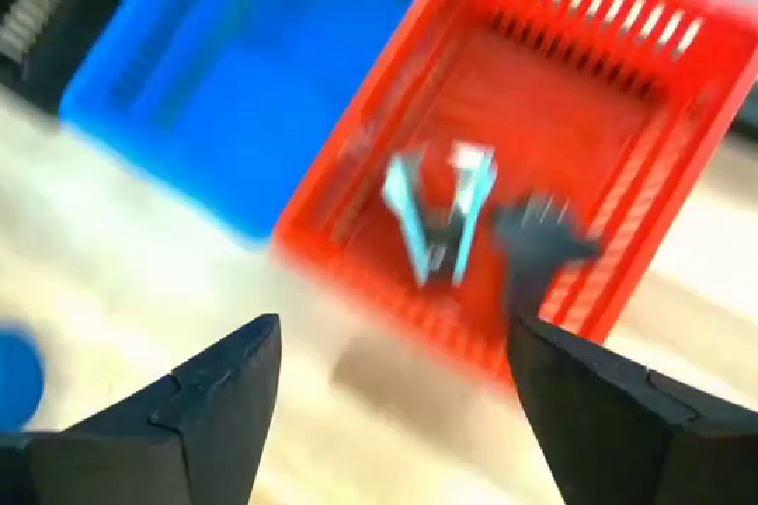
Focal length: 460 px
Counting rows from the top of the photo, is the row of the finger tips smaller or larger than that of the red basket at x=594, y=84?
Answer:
larger
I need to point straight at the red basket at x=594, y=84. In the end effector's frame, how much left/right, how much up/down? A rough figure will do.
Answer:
10 cm right / 6 cm up
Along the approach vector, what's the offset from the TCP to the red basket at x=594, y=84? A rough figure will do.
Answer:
approx. 12 cm
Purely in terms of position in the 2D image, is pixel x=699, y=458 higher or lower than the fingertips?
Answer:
lower
